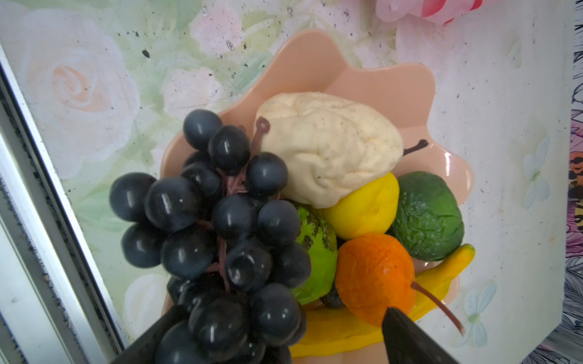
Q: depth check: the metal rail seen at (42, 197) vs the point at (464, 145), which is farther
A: Farther: the point at (464, 145)
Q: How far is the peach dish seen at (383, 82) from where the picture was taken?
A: Looks like 6.7 inches.
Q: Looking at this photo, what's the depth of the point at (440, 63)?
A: 10.7 inches from the camera.
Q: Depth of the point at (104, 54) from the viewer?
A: 5.7 inches or so.
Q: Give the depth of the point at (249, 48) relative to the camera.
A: The depth is 7.2 inches.
